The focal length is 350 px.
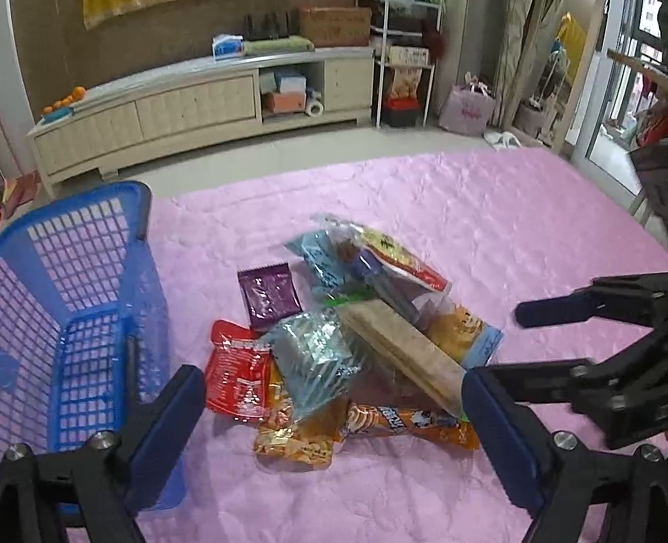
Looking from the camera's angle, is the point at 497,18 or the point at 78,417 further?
the point at 497,18

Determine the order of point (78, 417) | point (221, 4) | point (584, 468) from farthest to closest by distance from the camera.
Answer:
point (221, 4), point (78, 417), point (584, 468)

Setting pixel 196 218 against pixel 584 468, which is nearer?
pixel 584 468

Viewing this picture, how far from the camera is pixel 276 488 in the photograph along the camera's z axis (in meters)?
0.21

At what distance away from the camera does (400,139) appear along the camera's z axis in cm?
161.2

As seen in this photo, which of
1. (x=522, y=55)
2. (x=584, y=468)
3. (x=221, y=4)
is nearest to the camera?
(x=584, y=468)

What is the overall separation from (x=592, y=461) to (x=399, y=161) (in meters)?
0.54

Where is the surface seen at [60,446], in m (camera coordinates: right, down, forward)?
(-0.243, 0.156, 0.204)

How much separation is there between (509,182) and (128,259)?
1.822 ft

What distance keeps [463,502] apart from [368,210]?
35.3 centimetres

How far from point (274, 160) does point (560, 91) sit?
2311 millimetres

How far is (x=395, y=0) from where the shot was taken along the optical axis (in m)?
1.23

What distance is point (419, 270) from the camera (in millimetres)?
301

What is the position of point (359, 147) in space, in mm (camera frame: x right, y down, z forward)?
(116, -572, 1518)

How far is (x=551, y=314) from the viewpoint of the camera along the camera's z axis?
0.605 ft

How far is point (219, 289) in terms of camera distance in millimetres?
343

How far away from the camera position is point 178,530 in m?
0.18

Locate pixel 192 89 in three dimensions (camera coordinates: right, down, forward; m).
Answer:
(-0.609, -0.786, 1.256)

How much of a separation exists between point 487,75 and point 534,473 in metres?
2.17

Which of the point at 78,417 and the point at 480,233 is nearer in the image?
the point at 78,417

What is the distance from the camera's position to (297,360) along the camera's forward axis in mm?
248

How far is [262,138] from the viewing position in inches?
61.89

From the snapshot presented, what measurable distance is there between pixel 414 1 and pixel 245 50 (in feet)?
2.77
